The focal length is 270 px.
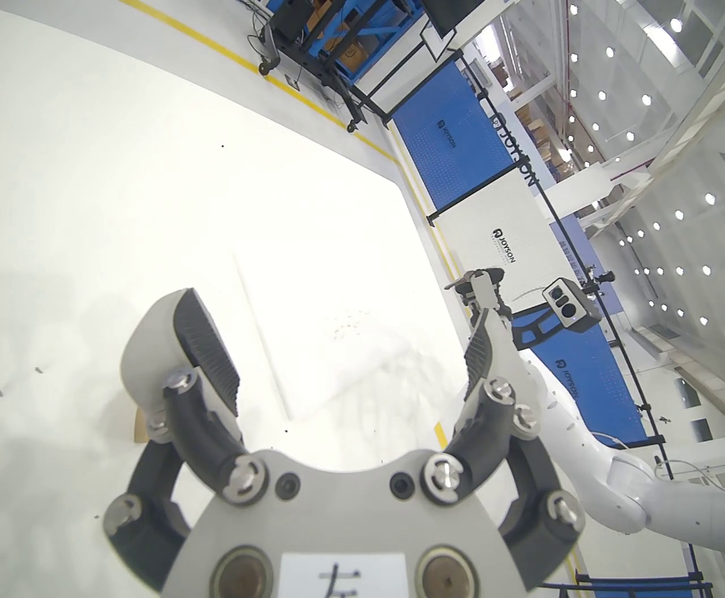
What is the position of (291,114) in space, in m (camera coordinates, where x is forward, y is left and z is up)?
(1.853, 0.422, 1.294)

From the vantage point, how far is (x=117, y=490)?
16.7 centimetres

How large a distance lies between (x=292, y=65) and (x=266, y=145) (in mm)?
2396

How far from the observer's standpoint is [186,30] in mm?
1347

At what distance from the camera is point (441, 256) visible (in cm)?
316.3

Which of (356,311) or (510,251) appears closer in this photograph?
(356,311)

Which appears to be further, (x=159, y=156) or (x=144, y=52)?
(x=144, y=52)

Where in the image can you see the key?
[453,285]

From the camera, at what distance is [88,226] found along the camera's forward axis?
0.203 meters

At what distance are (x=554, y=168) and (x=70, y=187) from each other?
6.928m

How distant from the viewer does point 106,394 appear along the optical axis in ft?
0.591

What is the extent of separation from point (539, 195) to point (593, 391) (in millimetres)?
1937

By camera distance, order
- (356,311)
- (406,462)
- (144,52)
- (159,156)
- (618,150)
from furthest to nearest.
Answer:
(618,150), (144,52), (356,311), (159,156), (406,462)

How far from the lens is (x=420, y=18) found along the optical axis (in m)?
2.182

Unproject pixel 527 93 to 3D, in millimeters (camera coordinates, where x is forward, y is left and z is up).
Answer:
(4826, -3317, 3882)

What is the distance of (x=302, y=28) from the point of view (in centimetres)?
178.3

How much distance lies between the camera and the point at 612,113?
4.251 metres

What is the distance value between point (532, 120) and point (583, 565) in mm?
6999
